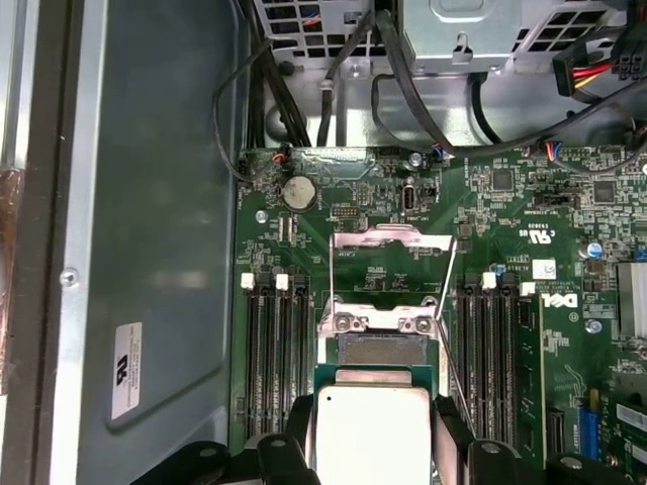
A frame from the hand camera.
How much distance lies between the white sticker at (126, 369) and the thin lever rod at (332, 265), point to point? 12.6 cm
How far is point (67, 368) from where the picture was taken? 9.7 cm
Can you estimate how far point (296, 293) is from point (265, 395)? 6.3 cm
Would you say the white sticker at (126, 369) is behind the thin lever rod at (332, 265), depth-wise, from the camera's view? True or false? False
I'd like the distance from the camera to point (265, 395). 23.7 cm
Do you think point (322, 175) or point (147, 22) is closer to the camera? Point (147, 22)
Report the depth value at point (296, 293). 23.9 cm
